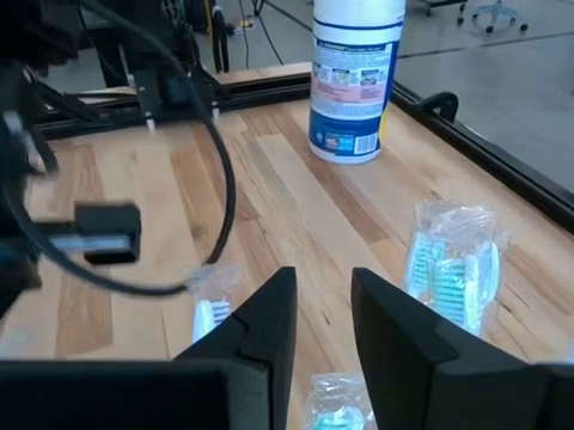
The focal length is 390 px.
Q1. How big is the depth gap between pixel [83, 97] and pixel [416, 323]? Use centimetres. Roughly is fine. Tell me briefly.
A1. How much farther pixel [83, 97] is than pixel [416, 323] from the camera: 62 cm.

Q2. I want to know how far pixel [416, 323] is from pixel [292, 217]. Use centimetres. Roughly is fine. Tell me briefly.
A2. The distance from pixel [416, 323] to pixel [292, 217] is 39 cm.

Q3. Between pixel [203, 160] and pixel [185, 123], what's the distance? Use centimetres. Roughly is fine. Tell me briefly.
A3. The 3D distance between pixel [203, 160] and pixel [185, 123] comes to 12 cm.

Q4. What's the distance from my viewpoint to pixel [185, 123]? Use centimetres. Roughly is fine. Tell me briefly.
A4. From where the picture was taken, pixel [185, 123] is about 64 cm away.

Q5. is the camera less than 27 cm away from pixel [203, 160]
(Y/N)
A5. N

Q6. If you stretched a string from pixel [83, 97] straight to pixel [170, 251], how long would it be? Use centimetres. Roughly is fine. Tell me briefly.
A6. Pixel [170, 251] lies at a distance from pixel [83, 97] of about 44 cm.

Q7. distance camera pixel [292, 217]
Use centimetres. Roughly is fine. Tell me briefly.
A7. Pixel [292, 217] is at a depth of 46 cm.

Q8. In this photo, does pixel [282, 84] lie less than 50 cm from the point the shot was taken from? (Y/N)
A8. N

